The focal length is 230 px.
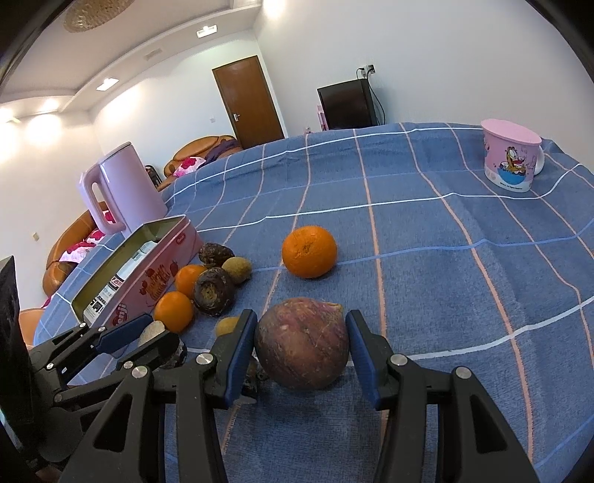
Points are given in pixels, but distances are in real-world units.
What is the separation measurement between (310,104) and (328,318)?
3.011m

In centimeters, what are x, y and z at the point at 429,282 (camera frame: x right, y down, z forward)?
(9.6, 2.0, 14.9)

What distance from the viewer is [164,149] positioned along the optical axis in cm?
335.4

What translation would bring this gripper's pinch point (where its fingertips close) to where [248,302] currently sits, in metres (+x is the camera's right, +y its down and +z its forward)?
(-0.044, 0.003, 0.058)

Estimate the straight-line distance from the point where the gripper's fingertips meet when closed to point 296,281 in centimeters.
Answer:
6.6

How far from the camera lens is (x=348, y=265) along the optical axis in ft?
0.621

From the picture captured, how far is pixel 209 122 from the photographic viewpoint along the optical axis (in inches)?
134.63

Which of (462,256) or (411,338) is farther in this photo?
(462,256)

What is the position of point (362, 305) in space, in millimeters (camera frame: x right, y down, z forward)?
(45, 35, 154)

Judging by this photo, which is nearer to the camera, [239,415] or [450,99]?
[239,415]

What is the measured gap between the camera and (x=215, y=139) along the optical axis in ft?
11.021

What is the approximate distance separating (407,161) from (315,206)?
0.179 meters

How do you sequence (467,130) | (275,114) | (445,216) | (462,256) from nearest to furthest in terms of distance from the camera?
(462,256) → (445,216) → (467,130) → (275,114)

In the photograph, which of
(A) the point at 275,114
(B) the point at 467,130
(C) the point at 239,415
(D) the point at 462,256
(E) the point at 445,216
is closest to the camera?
(C) the point at 239,415

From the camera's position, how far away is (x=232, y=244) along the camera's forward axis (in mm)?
269

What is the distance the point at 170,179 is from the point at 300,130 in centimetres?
219.5

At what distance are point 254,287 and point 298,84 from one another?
3.176 meters

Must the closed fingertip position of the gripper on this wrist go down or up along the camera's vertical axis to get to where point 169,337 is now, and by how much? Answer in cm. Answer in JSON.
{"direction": "down", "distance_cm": 2.2}

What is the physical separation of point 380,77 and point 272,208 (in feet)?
5.028

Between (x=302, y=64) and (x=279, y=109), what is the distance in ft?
5.967

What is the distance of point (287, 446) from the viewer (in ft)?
0.302

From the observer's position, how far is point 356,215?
0.804 feet

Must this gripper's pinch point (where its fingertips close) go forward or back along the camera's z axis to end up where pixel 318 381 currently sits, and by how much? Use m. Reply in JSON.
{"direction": "back", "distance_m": 0.040}

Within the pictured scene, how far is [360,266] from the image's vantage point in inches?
7.25

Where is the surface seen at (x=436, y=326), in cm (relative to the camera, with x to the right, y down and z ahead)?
(8.8, 4.5, 12.3)

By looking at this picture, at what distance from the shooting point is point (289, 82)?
259.6 cm

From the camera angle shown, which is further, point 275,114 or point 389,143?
point 275,114
